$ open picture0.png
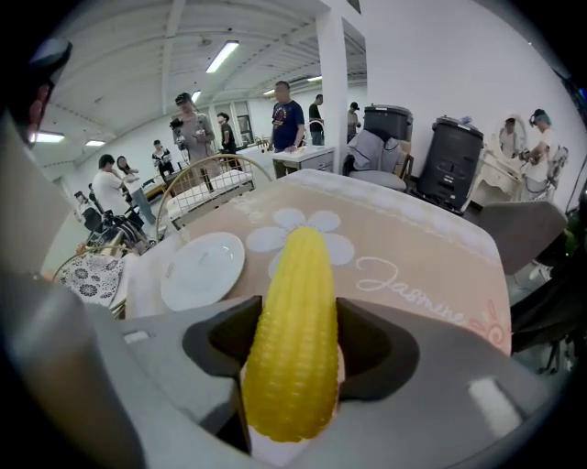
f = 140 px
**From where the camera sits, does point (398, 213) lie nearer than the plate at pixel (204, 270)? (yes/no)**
No.

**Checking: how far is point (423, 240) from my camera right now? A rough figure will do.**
Its depth is about 194 mm.

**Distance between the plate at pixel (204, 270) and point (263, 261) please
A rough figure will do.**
Estimated: 96 mm.

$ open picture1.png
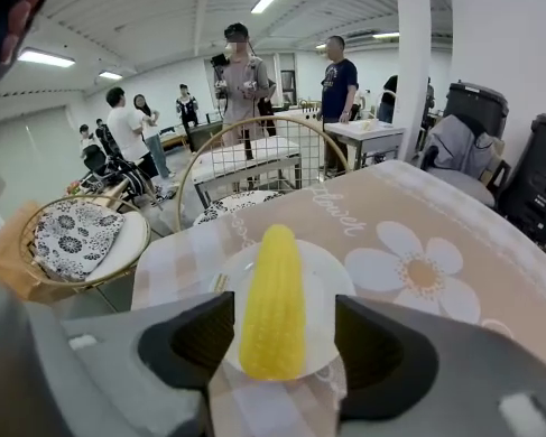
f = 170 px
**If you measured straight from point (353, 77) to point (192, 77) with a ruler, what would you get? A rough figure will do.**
It's about 4755 mm.

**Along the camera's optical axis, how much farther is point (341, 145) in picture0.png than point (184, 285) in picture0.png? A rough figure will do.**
1458 mm, approximately.

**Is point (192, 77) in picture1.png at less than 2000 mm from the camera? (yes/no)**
No.

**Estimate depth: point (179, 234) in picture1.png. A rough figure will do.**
Somewhere near 266 mm.

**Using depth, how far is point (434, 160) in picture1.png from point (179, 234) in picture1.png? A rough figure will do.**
Roughly 1218 mm.

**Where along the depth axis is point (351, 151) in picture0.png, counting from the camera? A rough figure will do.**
950 mm.

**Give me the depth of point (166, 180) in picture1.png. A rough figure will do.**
Depth: 2802 mm.

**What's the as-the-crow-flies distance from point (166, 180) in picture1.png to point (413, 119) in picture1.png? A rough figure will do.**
Roughly 3693 mm in a straight line.

